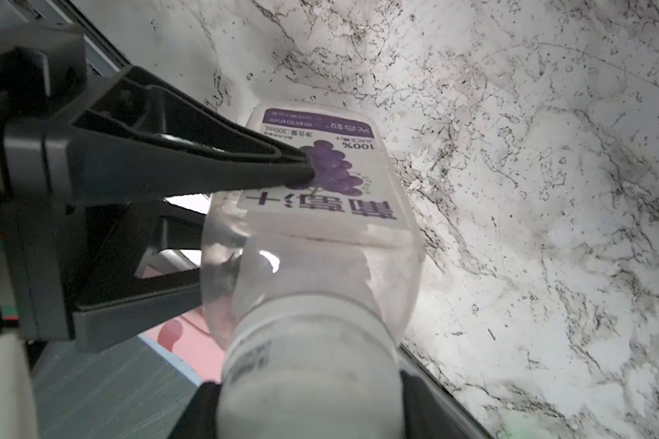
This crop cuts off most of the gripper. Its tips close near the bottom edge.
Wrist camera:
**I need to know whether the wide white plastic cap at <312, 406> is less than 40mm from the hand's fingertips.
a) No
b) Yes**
b

